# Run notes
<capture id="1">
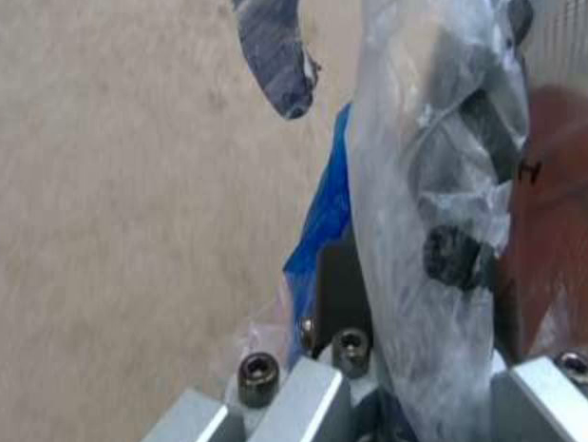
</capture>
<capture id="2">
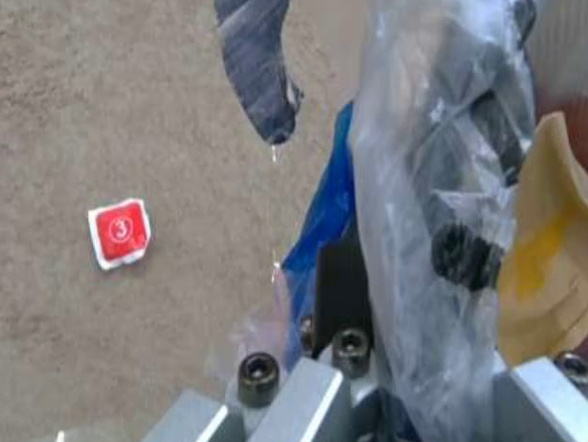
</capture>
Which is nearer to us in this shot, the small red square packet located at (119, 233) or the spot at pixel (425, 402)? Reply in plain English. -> For the small red square packet located at (119, 233) versus the spot at pixel (425, 402), closer to the camera is the spot at pixel (425, 402).
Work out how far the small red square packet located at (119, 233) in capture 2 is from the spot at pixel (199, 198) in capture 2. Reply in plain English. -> The segment joining the small red square packet located at (119, 233) in capture 2 and the spot at pixel (199, 198) in capture 2 has a length of 74 mm.
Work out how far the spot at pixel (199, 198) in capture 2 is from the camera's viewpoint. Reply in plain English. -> From the lens, the spot at pixel (199, 198) in capture 2 is about 455 mm away.
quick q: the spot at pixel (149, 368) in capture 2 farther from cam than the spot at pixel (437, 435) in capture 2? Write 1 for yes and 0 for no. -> 1
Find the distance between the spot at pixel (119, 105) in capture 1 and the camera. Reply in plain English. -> Relative to the camera, the spot at pixel (119, 105) in capture 1 sits at a depth of 461 mm.
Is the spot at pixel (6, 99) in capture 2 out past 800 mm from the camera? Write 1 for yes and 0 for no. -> 0
